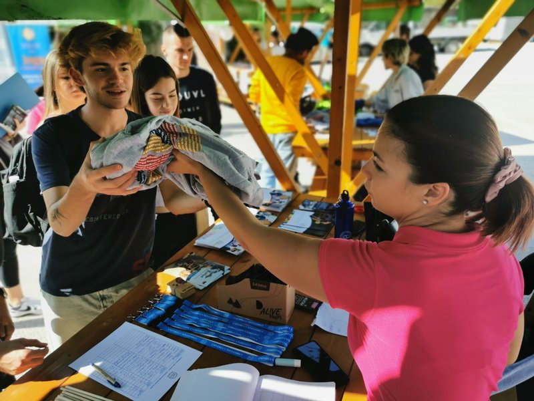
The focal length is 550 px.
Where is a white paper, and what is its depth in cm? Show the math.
Pixel: (332, 319)
Opposite edges: (317, 312), (346, 327)
Apparent span = √((346 − 317)² + (327 − 312)²) = 33 px
Physical span ≈ 9.9 cm
Distance = focal length × physical span / apparent span = 550 × 9.9 / 33 = 165.0 cm
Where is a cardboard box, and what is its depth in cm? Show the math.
Pixel: (257, 299)
Opposite edges: (217, 293), (294, 304)
Apparent span = √((294 − 217)² + (304 − 293)²) = 78 px
Physical span ≈ 23.4 cm
Distance = focal length × physical span / apparent span = 550 × 23.4 / 78 = 165.0 cm
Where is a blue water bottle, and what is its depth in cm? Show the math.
Pixel: (344, 216)
Opposite edges: (343, 237), (346, 190)
Apparent span = √((346 − 343)² + (237 − 190)²) = 47 px
Physical span ≈ 18.0 cm
Distance = focal length × physical span / apparent span = 550 × 18.0 / 47 = 210.6 cm
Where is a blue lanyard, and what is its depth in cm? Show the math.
Pixel: (219, 346)
Opposite edges: (157, 326), (274, 363)
Apparent span = √((274 − 157)² + (363 − 326)²) = 123 px
Physical span ≈ 34.0 cm
Distance = focal length × physical span / apparent span = 550 × 34.0 / 123 = 152.0 cm
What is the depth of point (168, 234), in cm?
253.7
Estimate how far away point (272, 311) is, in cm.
165.4
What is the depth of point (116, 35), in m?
1.756
